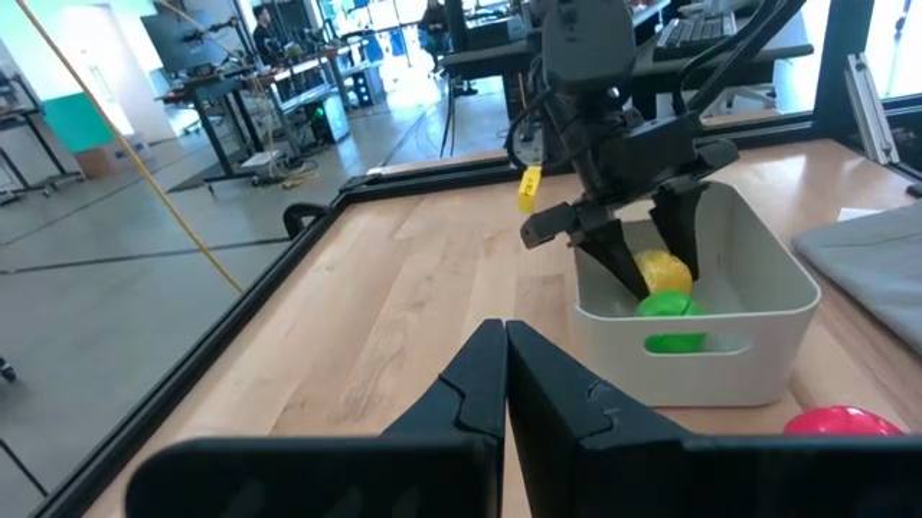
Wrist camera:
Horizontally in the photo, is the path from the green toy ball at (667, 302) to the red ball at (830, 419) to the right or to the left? right
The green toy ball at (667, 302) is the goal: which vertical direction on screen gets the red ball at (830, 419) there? up
